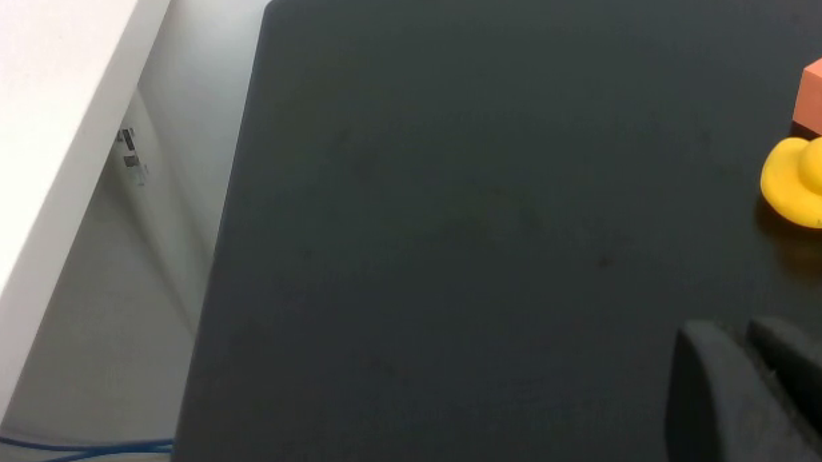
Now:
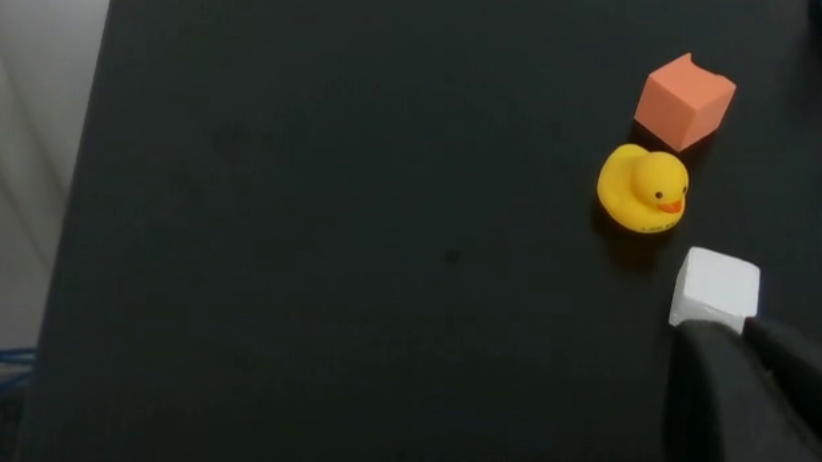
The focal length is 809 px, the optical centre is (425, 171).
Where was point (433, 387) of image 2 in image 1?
[597, 390]
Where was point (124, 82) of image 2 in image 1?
[268, 124]
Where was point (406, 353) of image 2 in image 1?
[564, 356]
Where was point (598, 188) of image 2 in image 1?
[762, 185]
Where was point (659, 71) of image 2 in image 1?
[816, 64]
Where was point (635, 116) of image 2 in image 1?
[794, 116]
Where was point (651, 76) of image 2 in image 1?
[807, 70]
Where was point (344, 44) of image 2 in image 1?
[475, 77]
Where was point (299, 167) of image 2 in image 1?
[438, 186]
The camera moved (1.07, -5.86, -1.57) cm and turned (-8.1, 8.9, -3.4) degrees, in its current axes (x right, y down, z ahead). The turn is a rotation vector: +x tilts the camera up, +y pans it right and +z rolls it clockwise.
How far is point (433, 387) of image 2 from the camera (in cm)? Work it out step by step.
Same point in image 1: (597, 390)
Lens distortion: small
Corrected for the turn = (597, 390) rotated by (8.1, -8.9, 3.4) degrees = (457, 274)
Shift in y = 274 − 387 = -113 px
Pixels from centre = 274 − 171 = 103 px
Depth = (focal length × move down − pixels from centre × move ahead) ÷ shift = (809 × (-5.86) − 103 × (-1.57)) ÷ (-113) = (-4740.74 − (-161.71)) ÷ (-113) = -4579.03 ÷ (-113) = 40.5 cm
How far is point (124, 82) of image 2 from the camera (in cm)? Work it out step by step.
Same point in image 1: (268, 124)
Lens distortion: small
Corrected for the turn = (268, 124) rotated by (8.1, -8.9, 3.4) degrees = (135, -11)
Shift in y = -11 − 82 = -93 px
Pixels from centre = -11 − 171 = -182 px
Depth = (focal length × move down − pixels from centre × move ahead) ÷ shift = (809 × (-5.86) − (-182) × (-1.57)) ÷ (-93) = (-4740.74 − 285.74) ÷ (-93) = -5026.48 ÷ (-93) = 54.0 cm
